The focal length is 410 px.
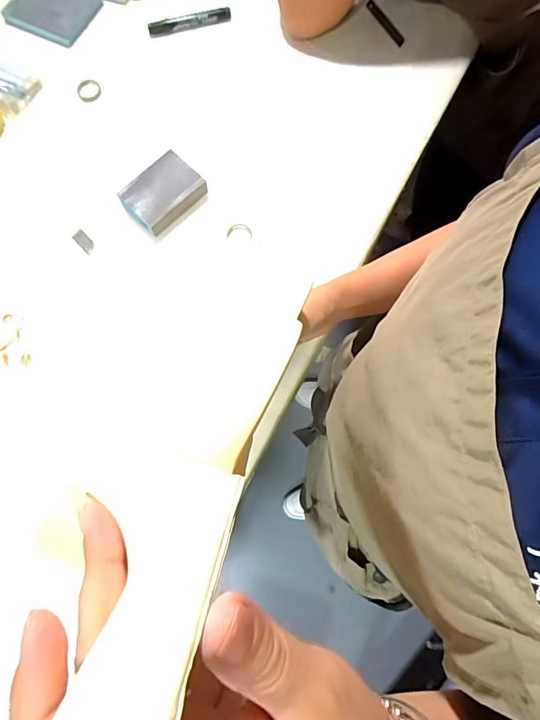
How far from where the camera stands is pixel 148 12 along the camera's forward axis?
60.6 cm

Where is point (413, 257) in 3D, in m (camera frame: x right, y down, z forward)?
(0.143, -0.102, 0.406)

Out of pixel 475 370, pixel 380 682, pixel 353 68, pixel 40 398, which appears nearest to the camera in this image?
pixel 475 370

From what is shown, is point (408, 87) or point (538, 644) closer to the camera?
point (538, 644)

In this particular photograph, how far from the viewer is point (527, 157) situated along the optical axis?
211 millimetres

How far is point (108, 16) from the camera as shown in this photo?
616 millimetres

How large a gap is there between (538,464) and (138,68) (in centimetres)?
72.2

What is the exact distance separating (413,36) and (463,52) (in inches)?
3.03

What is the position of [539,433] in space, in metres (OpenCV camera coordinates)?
(0.100, 0.027, 0.152)

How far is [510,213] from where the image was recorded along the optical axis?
19.3cm

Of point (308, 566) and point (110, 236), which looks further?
point (308, 566)

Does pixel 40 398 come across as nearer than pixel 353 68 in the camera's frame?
Yes

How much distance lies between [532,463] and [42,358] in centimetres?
51.8

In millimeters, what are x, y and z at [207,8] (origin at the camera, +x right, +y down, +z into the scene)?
(-92, -521, 607)

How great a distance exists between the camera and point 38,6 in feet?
2.01

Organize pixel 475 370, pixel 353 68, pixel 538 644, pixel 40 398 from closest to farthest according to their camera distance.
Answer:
pixel 538 644 < pixel 475 370 < pixel 40 398 < pixel 353 68

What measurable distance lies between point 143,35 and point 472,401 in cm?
71.7

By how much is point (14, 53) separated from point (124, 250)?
0.36m

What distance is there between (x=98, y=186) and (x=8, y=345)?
0.24 metres

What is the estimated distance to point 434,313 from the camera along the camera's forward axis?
204 mm

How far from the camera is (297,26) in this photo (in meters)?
0.59

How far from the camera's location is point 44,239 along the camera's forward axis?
1.762 feet

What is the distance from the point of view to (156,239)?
53.8 centimetres
